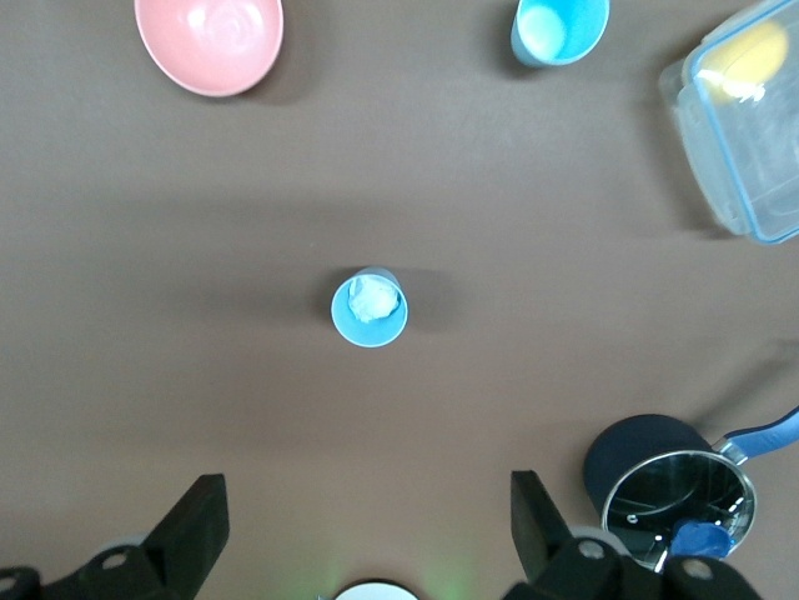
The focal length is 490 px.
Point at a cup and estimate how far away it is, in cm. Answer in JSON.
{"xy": [556, 31], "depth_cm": 47.1}
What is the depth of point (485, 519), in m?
0.661
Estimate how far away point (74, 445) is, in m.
0.645
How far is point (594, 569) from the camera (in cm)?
9.7
